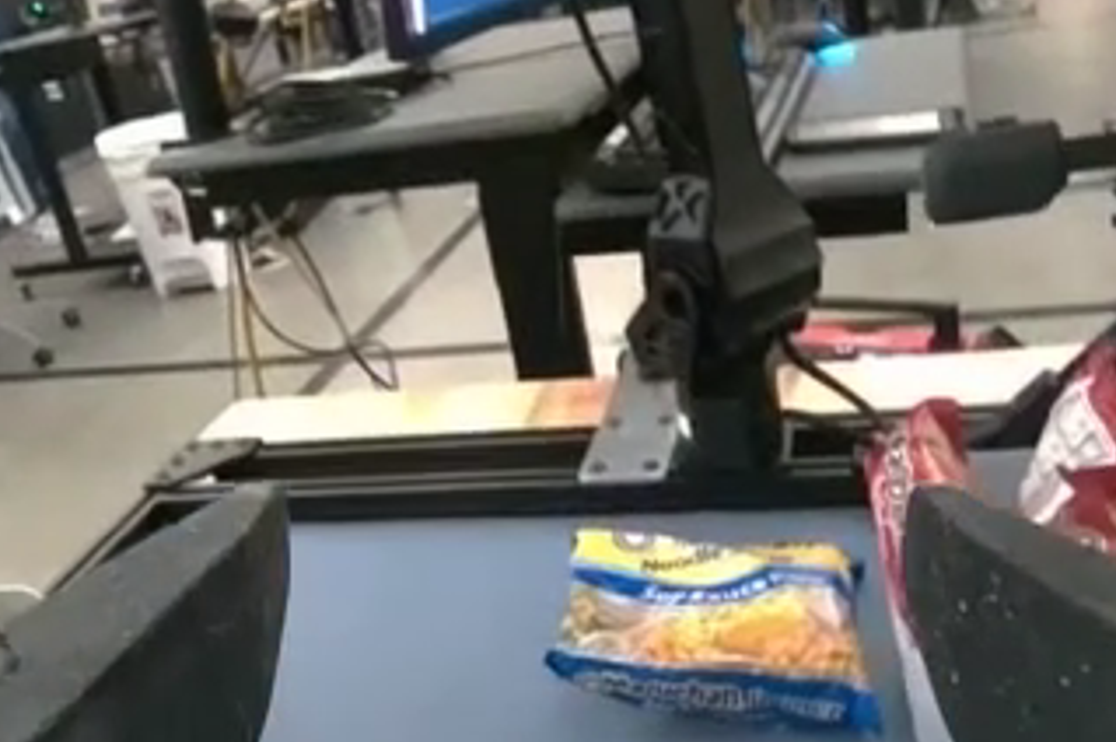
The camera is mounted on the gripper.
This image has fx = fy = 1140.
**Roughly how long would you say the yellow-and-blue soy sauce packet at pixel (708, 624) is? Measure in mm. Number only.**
119

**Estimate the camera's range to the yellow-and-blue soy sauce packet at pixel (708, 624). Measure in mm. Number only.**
470

